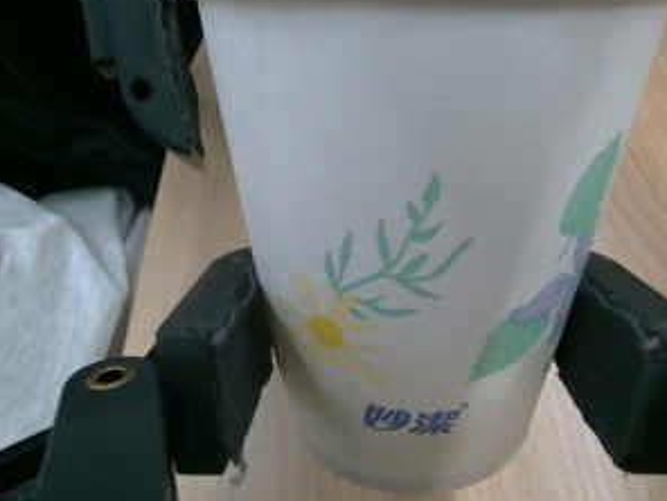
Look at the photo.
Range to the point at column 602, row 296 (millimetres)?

76 millimetres

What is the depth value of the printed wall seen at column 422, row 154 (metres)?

0.053 metres

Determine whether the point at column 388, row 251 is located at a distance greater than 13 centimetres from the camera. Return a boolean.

false

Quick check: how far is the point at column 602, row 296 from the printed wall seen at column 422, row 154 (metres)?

0.044 metres

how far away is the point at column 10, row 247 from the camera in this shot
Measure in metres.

0.231 metres

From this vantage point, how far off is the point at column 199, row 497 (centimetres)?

18.5 centimetres

